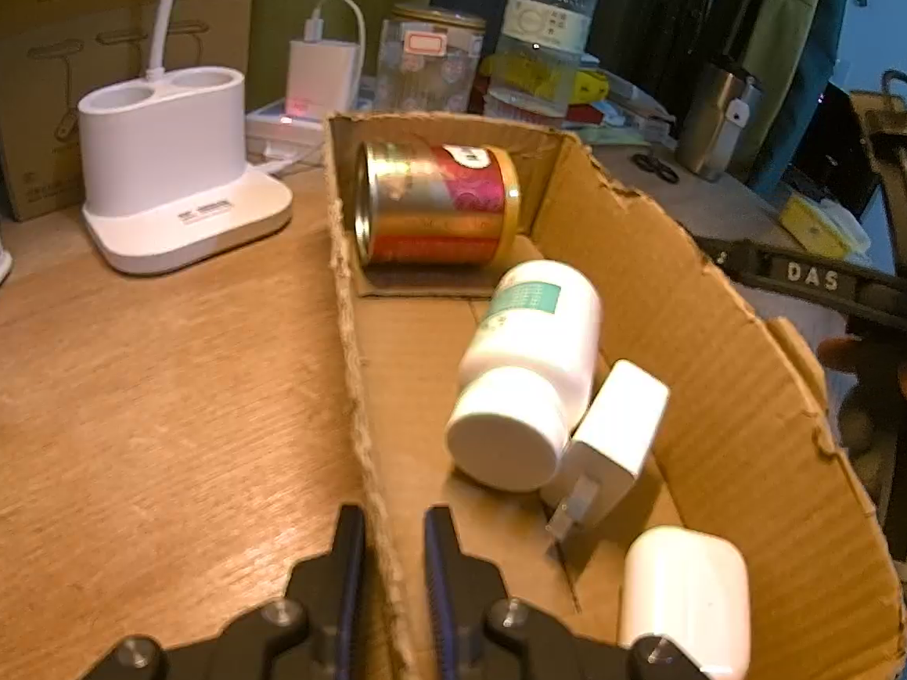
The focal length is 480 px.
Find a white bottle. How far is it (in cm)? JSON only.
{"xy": [529, 365], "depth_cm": 13.3}
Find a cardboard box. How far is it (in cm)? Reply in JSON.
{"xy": [750, 466], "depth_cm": 12.0}
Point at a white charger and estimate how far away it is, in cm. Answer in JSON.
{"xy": [607, 452], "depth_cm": 11.8}
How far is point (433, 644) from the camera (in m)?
0.113
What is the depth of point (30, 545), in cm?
11.0
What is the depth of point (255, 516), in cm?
13.3
